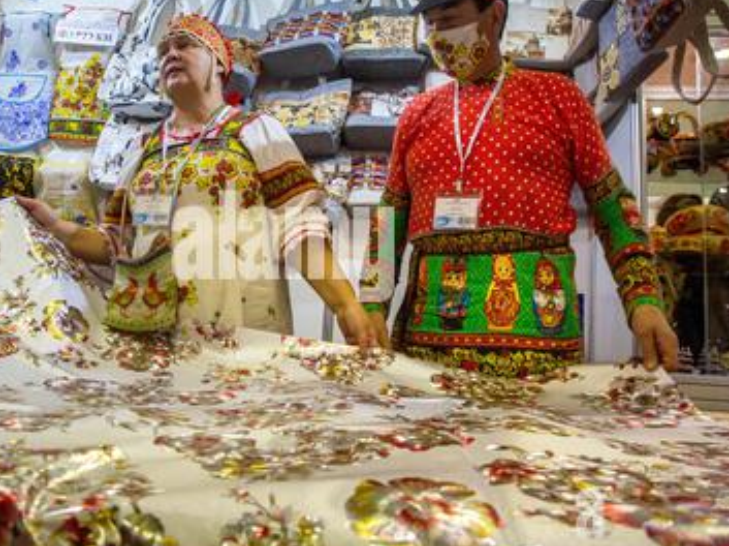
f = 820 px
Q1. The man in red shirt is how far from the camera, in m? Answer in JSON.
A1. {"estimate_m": 1.69}

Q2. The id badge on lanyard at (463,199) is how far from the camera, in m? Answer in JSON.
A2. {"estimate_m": 1.71}

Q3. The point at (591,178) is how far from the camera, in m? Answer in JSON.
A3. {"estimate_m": 1.74}

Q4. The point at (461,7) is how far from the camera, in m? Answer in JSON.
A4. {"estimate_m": 1.77}

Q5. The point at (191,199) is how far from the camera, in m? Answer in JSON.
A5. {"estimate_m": 1.82}

